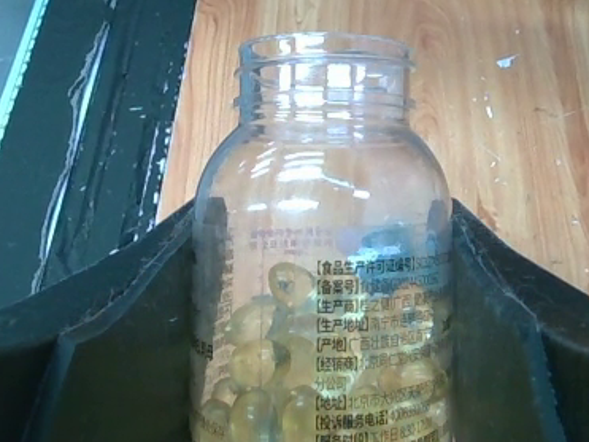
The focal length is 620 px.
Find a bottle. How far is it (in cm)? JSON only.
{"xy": [321, 355], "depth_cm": 9.7}
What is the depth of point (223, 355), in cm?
10.3
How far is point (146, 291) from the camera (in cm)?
9.3
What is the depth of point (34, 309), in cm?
8.2
